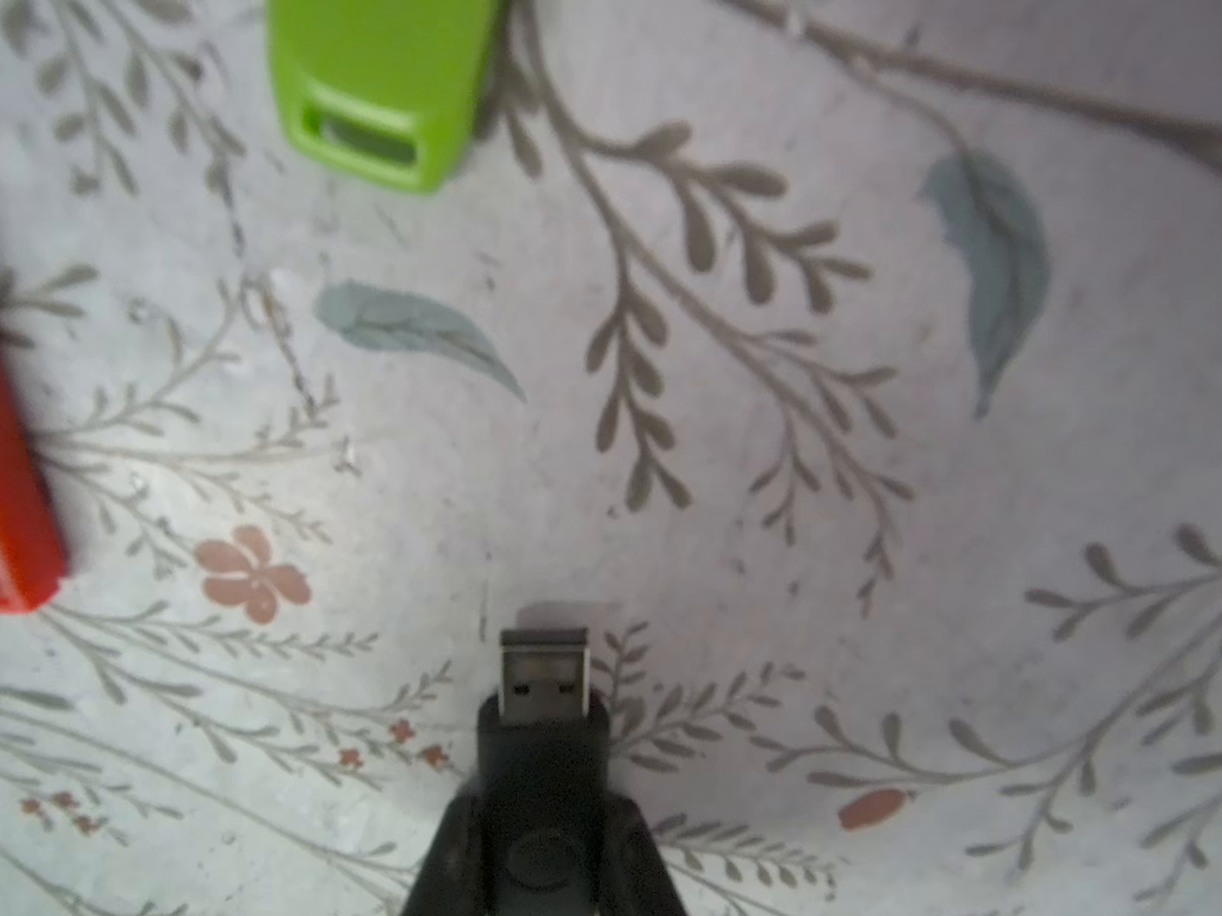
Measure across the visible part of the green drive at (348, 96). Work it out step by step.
True size ≈ 1.8 cm
Edges: (275, 96), (480, 96)
Size in pixels = 480 − 275 = 205 px
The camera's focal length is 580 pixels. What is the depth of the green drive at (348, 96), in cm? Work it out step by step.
Depth = focal length × true size / size in pixels = 580 × 1.8 / 205 = 5.1 cm
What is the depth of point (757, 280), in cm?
6.4
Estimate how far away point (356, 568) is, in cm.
7.8
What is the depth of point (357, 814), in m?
0.10
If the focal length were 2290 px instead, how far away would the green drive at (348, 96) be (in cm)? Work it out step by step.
Depth = focal length × true size / size in pixels = 2290 × 1.8 / 205 = 20.1 cm
